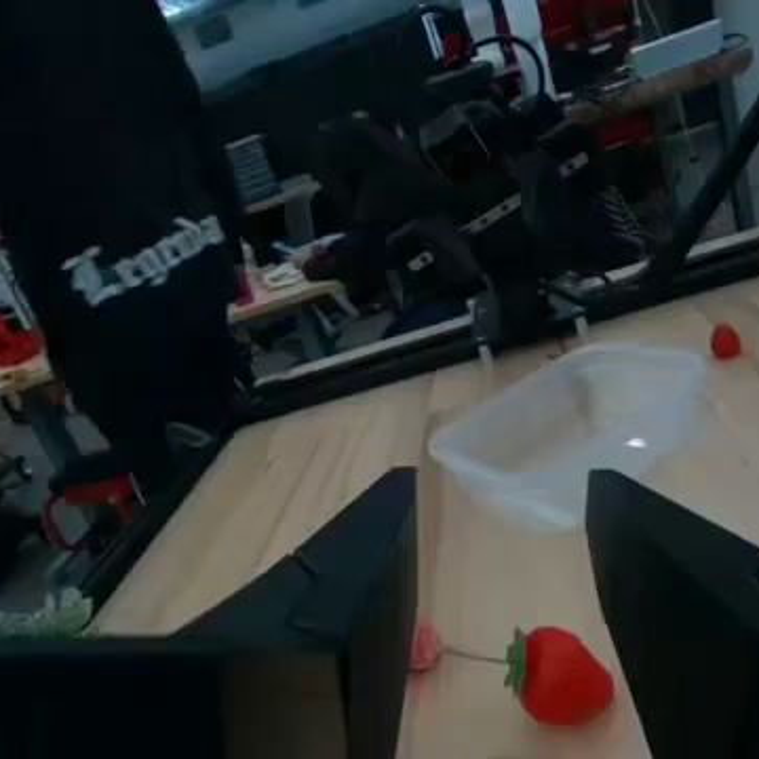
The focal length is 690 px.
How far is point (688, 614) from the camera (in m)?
0.07
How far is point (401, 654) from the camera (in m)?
0.09
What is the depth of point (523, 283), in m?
0.74
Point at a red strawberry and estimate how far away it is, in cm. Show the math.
Location: (559, 682)
Opposite edges: (514, 634), (592, 718)
Span in the image = sqrt((592 - 514)**2 + (718 - 634)**2) = 115 px
Physical span ~ 4.7 cm
Distance = focal length * physical span / span in the image = 690 * 4.7 / 115 = 28.2 cm
